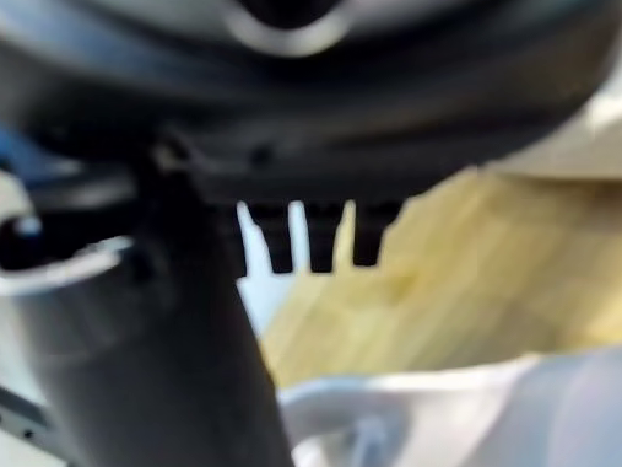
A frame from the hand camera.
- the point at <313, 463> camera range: 15.1cm
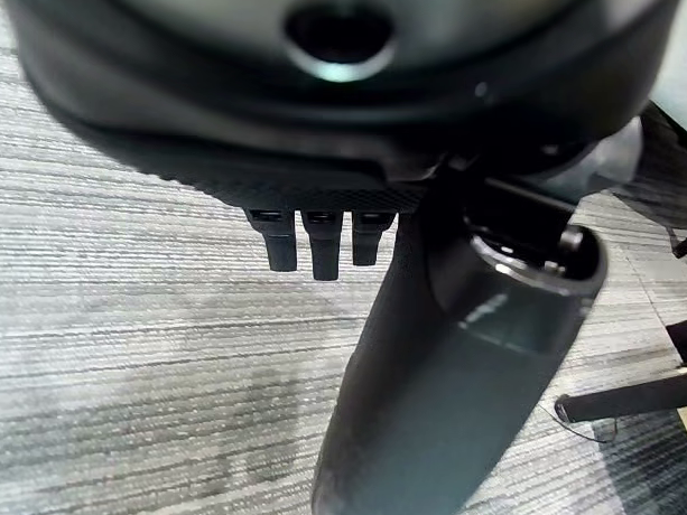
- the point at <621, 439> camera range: 34.0cm
